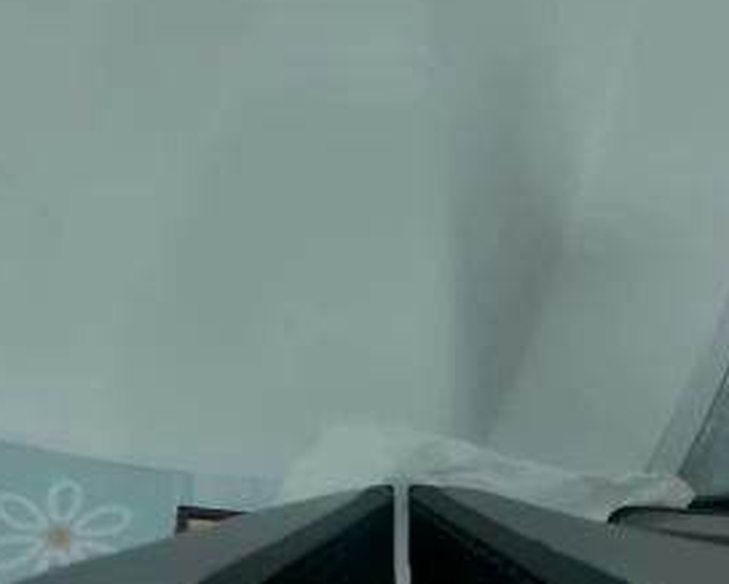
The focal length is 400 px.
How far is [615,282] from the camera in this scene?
0.527 m

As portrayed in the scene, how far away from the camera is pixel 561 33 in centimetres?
52.0

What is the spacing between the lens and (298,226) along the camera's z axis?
0.476 meters

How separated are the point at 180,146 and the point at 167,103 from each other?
0.047 metres

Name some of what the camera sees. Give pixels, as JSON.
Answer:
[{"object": "crumpled tissue", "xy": [454, 472]}]

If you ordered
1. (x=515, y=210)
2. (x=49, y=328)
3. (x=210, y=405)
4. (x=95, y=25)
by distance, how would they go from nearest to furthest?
1. (x=95, y=25)
2. (x=49, y=328)
3. (x=210, y=405)
4. (x=515, y=210)

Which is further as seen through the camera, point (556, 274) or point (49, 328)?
point (556, 274)

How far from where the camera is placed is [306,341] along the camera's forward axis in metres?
0.519

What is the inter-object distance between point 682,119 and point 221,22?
0.626 meters

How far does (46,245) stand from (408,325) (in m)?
0.453

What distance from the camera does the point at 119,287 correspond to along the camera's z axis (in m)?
0.419

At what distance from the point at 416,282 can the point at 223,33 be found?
38.4 cm

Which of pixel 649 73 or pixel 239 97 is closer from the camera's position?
pixel 239 97

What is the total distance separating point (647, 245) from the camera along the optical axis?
492 mm

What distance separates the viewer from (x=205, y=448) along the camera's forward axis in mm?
503

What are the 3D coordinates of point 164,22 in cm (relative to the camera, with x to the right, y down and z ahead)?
(-21.2, -27.7, 36.1)

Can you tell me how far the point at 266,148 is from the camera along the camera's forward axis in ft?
1.436

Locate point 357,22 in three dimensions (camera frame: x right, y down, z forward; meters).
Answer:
(-0.014, -0.317, 0.429)
